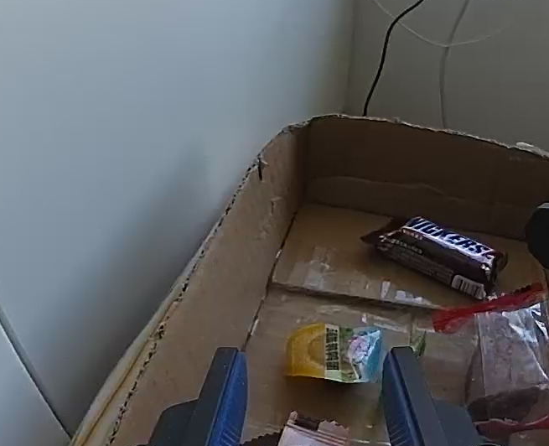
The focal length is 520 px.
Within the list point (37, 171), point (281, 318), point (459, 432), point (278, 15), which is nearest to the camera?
point (459, 432)

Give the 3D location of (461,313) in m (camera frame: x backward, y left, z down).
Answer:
(-0.233, -0.089, 0.044)

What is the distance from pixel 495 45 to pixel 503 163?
0.387m

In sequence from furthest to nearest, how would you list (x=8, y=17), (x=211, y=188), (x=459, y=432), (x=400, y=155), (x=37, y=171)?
(x=211, y=188) > (x=400, y=155) > (x=37, y=171) > (x=8, y=17) > (x=459, y=432)

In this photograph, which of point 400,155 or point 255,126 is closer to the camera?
point 400,155

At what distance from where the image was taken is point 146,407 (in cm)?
15.4

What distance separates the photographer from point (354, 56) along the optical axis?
644 mm

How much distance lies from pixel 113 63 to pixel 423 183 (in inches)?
7.53

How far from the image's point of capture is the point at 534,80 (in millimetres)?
587

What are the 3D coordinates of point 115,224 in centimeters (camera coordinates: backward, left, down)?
(-22.5, 7.2, 0.0)

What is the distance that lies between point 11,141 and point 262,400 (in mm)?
144

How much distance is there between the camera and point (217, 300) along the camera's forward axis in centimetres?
20.8

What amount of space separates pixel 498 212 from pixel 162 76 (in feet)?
0.681

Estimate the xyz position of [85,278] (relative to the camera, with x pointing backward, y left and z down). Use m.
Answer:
(-0.208, 0.081, 0.023)

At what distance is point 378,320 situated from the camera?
0.248 m

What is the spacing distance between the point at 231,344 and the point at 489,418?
114 millimetres

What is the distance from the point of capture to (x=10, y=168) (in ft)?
0.503

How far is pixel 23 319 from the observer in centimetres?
17.1

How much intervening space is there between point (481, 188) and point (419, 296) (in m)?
0.083

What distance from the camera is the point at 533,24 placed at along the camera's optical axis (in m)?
0.552

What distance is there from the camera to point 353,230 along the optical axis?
0.301m

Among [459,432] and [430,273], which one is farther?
[430,273]

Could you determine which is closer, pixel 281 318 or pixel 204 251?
pixel 204 251
